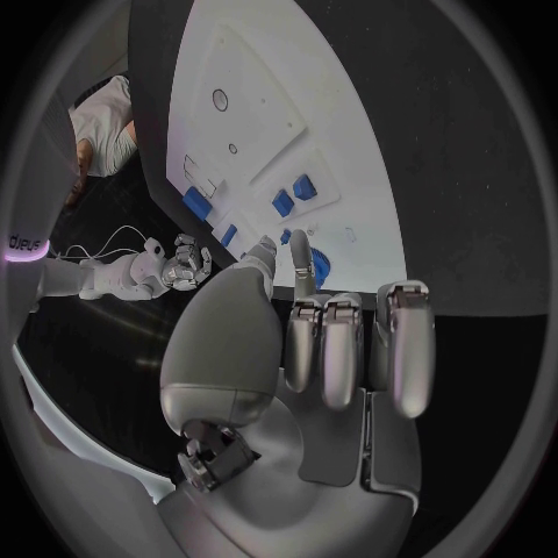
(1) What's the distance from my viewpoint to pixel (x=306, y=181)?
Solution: About 5.7 inches from the camera.
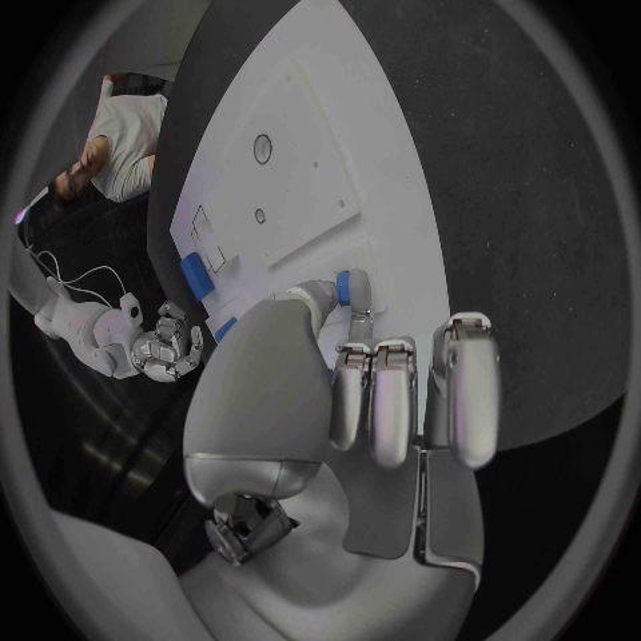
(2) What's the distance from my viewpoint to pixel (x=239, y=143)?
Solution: About 5.1 inches from the camera.
